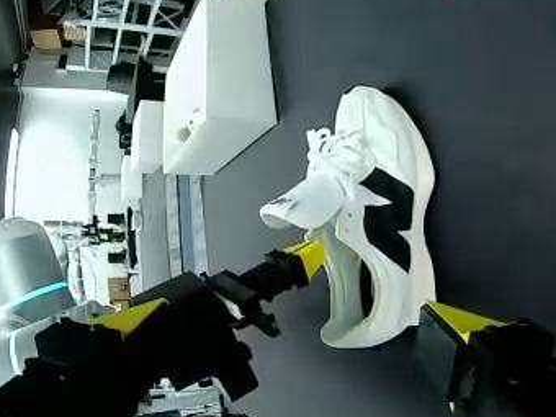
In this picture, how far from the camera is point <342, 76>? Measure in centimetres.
Approximately 46.2 centimetres.
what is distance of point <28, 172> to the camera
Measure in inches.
Approximately 153.7 inches.
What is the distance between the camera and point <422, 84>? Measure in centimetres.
Approximately 34.3 centimetres.
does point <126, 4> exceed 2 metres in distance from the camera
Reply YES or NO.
YES.
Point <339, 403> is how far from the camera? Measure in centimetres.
Approximately 48.0 centimetres.
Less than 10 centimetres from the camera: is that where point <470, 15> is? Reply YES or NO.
NO.
